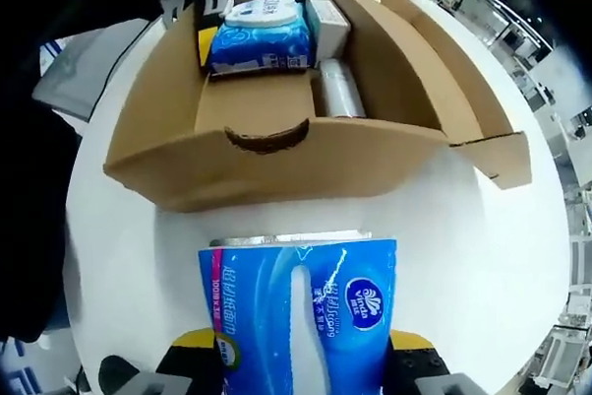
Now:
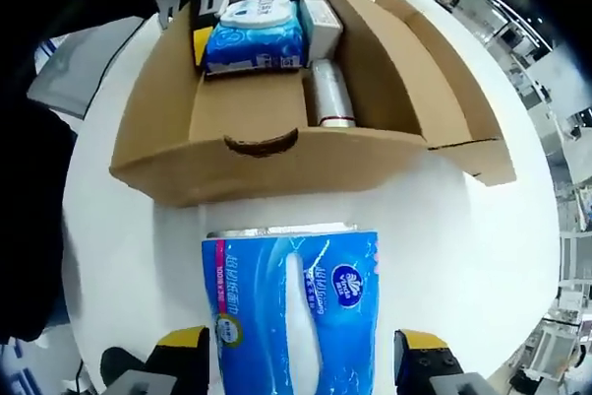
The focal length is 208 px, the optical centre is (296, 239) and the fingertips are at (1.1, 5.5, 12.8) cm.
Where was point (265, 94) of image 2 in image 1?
[271, 94]
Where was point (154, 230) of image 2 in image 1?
[156, 235]
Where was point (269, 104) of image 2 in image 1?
[277, 104]
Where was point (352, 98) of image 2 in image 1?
[363, 96]
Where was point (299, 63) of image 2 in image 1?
[306, 63]
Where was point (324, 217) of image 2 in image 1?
[335, 224]
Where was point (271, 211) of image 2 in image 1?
[279, 217]
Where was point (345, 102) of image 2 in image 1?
[356, 101]
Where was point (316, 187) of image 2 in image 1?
[326, 191]
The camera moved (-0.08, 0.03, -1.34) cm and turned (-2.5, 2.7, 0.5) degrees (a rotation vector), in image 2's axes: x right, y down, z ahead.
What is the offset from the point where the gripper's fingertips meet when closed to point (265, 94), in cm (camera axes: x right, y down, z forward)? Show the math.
Match in image 1: (271, 94)
Lens distortion: too large to triangulate
Depth by eye: about 16.2 cm
Right of the camera: about -3.0 cm
Down from the camera: about -13.9 cm
From the fingertips = (right, down, depth) - fingertips = (-3.0, -13.9, 16.2) - (1.1, 5.5, 12.8) = (-4.1, -19.4, 3.4) cm
Is that point where the fingertips would close? no
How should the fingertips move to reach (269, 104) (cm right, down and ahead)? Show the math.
Match in image 1: (277, 104)
Lens distortion: too large to triangulate
Depth by eye: about 16.2 cm
Right of the camera: about -2.5 cm
Down from the camera: about -12.5 cm
From the fingertips = (right, down, depth) - fingertips = (-2.5, -12.5, 16.2) - (1.1, 5.5, 12.8) = (-3.6, -18.0, 3.4) cm
Is that point where the fingertips would close? no
